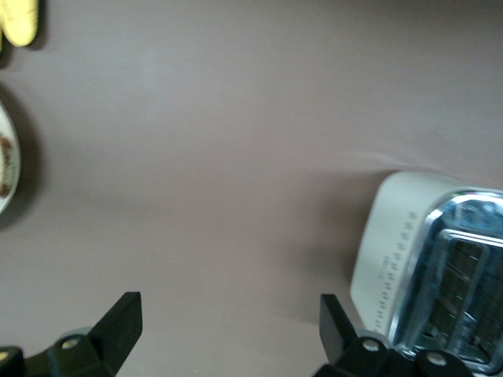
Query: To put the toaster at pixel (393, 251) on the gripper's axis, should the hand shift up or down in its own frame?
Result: Down
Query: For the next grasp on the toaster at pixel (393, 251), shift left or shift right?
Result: Right
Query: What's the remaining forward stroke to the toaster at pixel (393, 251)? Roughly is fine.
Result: About 0.21 metres
